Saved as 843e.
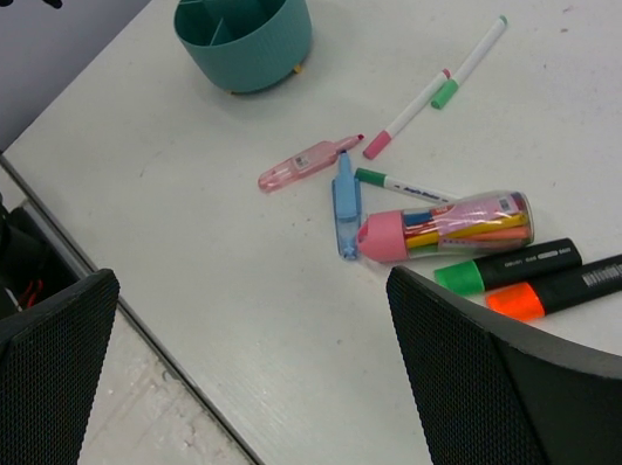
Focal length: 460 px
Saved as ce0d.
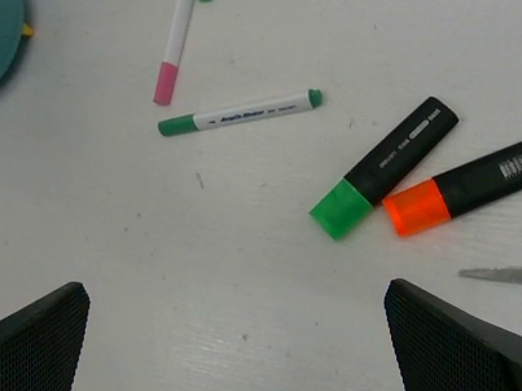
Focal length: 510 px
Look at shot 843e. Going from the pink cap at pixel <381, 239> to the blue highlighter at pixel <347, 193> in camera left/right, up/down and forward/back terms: 1.6 cm to the left, 4.1 cm up and 6.0 cm forward.
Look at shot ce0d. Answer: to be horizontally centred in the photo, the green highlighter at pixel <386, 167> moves left.
